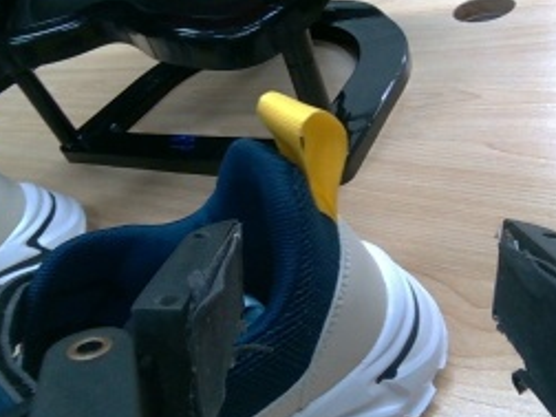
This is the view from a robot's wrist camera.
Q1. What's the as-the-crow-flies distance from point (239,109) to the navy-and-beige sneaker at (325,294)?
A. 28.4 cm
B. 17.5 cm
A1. A. 28.4 cm

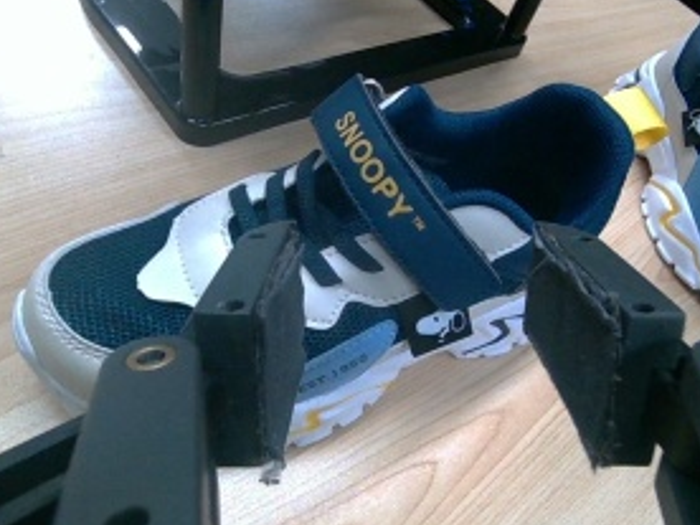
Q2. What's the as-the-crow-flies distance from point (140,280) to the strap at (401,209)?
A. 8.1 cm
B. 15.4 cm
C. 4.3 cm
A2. A. 8.1 cm

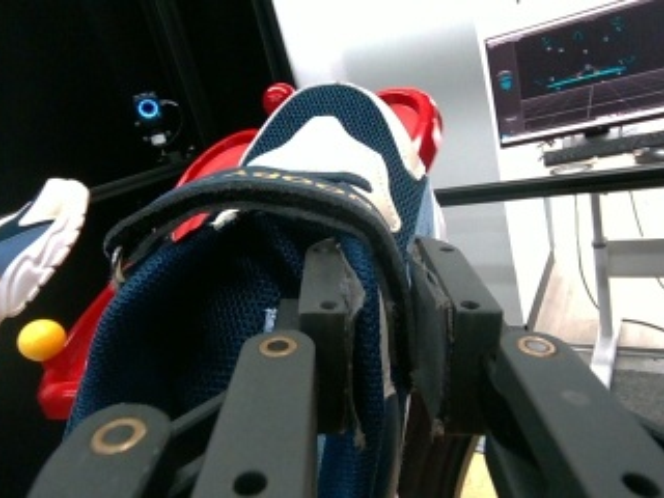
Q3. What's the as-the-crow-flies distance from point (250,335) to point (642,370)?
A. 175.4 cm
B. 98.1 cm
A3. A. 175.4 cm

